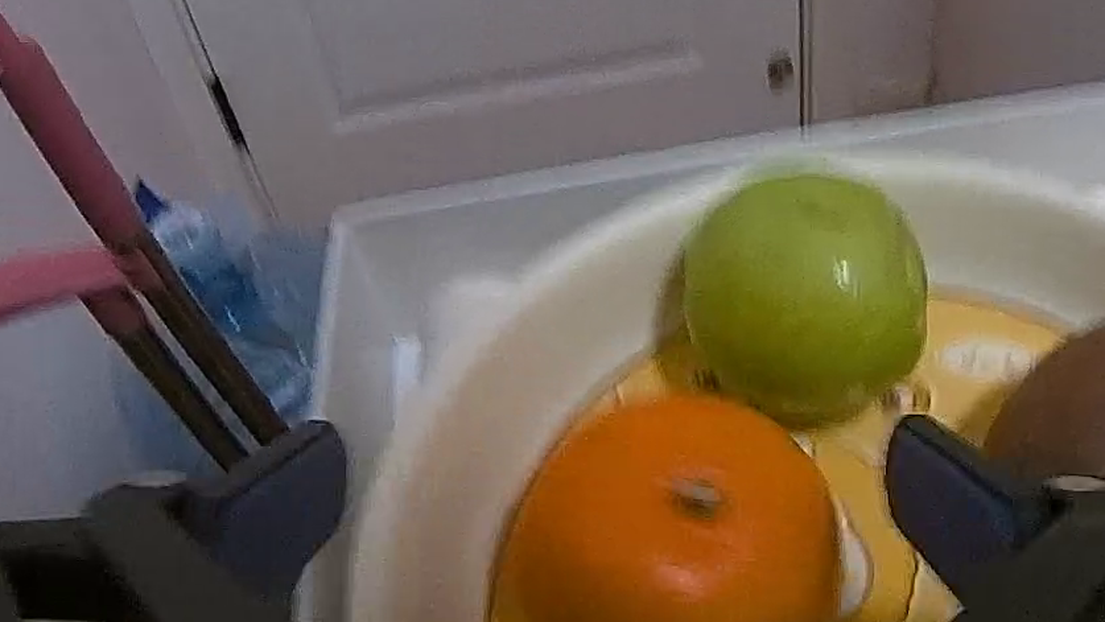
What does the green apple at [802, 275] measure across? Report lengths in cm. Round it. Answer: 5
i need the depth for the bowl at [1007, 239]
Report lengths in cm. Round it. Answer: 22
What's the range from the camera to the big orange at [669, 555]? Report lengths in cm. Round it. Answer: 14
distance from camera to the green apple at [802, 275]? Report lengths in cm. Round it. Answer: 19
